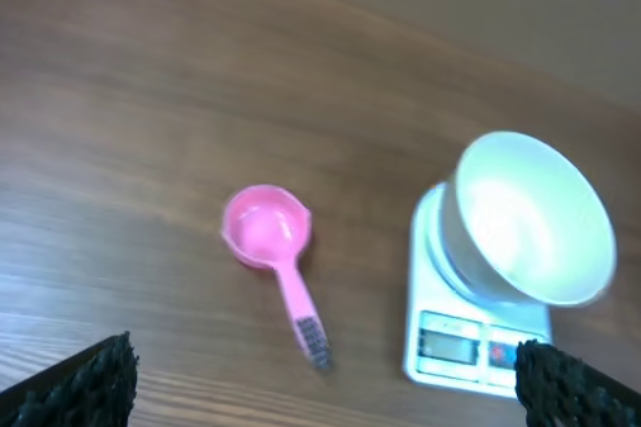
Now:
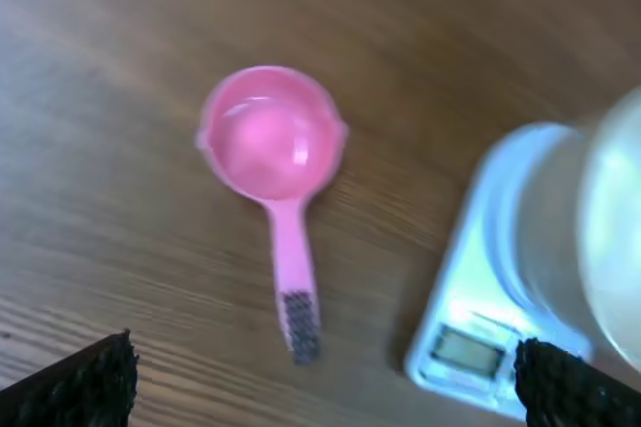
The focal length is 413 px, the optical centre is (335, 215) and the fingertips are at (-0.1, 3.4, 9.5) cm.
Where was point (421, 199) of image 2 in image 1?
[379, 251]
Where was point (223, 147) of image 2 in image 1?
[238, 238]
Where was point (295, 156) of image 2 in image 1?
[284, 235]
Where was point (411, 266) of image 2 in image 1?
[387, 298]
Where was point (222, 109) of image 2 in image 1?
[234, 215]
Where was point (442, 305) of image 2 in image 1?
[415, 314]
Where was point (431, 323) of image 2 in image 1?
[411, 329]
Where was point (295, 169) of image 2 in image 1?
[286, 243]
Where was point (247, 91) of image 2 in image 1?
[248, 202]
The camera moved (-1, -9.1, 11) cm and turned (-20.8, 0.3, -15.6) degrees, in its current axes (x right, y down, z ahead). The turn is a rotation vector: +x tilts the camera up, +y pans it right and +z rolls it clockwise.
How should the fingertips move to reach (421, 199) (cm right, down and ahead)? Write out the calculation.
Match in image 1: (379, 251)
Lens distortion: small
Corrected for the turn = (379, 251) rotated by (20.8, -0.3, 15.6) degrees = (387, 111)
Disparity in y = 111 − 199 = -88 px
Pixels from centre = 111 − 215 = -104 px
Depth = (focal length × move down − pixels from centre × move ahead) ÷ disparity = (413 × (-9.1) − (-104) × 11) ÷ (-88) = (-3758.3 − (-1144)) ÷ (-88) = -2614.3 ÷ (-88) = 29.7 cm
Right of the camera = (x − centre x) × depth ÷ focal length = (421 − 335) × 29.7 ÷ 413 = 6.2 cm
Down from the camera = (y − centre y) × depth ÷ focal length = (199 − 215) × 29.7 ÷ 413 = -1.2 cm
From the fingertips = (right, down, depth) − fingertips = (6.2, -1.2, 29.7) − (-0.1, 3.4, 9.5) = (6.3, -4.6, 20.2) cm
Is that point where the fingertips would close? no
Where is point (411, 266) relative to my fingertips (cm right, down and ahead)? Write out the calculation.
Match in image 1: (387, 298)
Lens distortion: small
Corrected for the turn = (387, 298) rotated by (20.8, -0.3, 15.6) degrees = (381, 159)
Disparity in y = 159 − 266 = -107 px
Pixels from centre = 159 − 215 = -56 px
Depth = (focal length × move down − pixels from centre × move ahead) ÷ disparity = (413 × (-9.1) − (-56) × 11) ÷ (-107) = (-3758.3 − (-616)) ÷ (-107) = -3142.3 ÷ (-107) = 29.4 cm
Right of the camera = (x − centre x) × depth ÷ focal length = (411 − 335) × 29.4 ÷ 413 = 5.4 cm
Down from the camera = (y − centre y) × depth ÷ focal length = (266 − 215) × 29.4 ÷ 413 = 3.6 cm
From the fingertips = (right, down, depth) − fingertips = (5.4, 3.6, 29.4) − (-0.1, 3.4, 9.5) = (5.5, 0.2, 19.9) cm
Is that point where the fingertips would close? no
